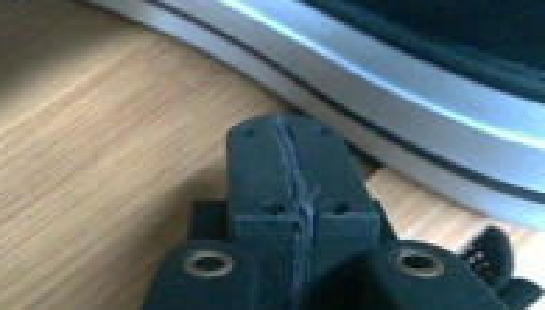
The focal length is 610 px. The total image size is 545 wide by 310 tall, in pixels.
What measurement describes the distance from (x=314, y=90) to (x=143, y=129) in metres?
0.037

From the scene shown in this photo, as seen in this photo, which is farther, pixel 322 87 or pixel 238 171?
pixel 322 87

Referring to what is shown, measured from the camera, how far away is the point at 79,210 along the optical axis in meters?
0.118

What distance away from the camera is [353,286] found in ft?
0.265

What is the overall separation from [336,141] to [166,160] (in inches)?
1.67

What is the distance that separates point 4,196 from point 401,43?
0.273 feet

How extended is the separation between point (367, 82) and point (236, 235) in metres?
0.047

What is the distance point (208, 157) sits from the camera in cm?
12.4

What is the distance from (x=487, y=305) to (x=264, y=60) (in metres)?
0.074

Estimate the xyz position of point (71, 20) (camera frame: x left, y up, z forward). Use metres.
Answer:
(0.050, 0.033, 0.146)

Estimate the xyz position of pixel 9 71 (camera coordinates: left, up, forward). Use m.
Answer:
(0.062, 0.020, 0.137)

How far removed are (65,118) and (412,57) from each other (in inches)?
2.90

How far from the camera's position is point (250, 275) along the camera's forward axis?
0.069m

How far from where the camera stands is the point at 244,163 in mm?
90

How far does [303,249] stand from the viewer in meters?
0.079

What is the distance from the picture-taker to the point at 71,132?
0.128 meters

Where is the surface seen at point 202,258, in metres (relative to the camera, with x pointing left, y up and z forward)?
(0.009, -0.012, 0.073)

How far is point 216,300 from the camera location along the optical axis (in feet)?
0.215

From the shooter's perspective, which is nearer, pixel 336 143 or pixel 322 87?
pixel 336 143

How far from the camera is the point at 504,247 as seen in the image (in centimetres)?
17.4
